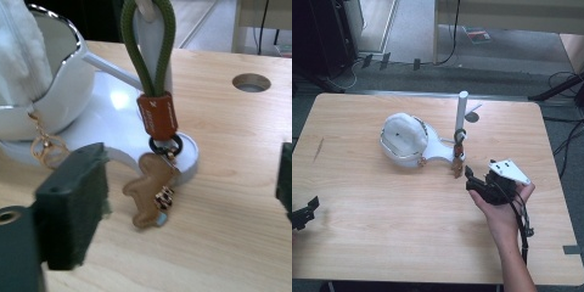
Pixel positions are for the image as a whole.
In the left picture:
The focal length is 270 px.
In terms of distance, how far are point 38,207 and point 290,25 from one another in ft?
4.934

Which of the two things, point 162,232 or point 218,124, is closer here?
point 162,232

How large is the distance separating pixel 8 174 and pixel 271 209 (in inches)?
9.51

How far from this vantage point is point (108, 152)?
26.2cm

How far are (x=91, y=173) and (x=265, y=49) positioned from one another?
206.3 centimetres

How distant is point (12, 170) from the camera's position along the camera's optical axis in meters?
0.269

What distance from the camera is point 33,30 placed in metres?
0.196

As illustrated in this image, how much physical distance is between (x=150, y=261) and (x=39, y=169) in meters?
0.144

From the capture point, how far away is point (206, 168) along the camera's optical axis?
24.0 centimetres

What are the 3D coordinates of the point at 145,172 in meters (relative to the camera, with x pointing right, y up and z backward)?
(0.000, -0.021, -0.209)

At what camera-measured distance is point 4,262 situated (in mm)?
53

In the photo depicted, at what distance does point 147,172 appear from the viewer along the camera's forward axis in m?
0.208

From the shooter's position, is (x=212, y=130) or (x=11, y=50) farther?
(x=212, y=130)

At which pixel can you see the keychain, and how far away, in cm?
(155,122), 18.9 cm

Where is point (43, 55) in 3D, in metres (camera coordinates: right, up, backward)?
(-0.076, 0.068, -0.205)

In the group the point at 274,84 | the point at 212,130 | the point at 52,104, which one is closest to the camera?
the point at 52,104

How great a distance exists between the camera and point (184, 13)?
2.550 meters

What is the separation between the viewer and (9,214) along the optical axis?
68 mm
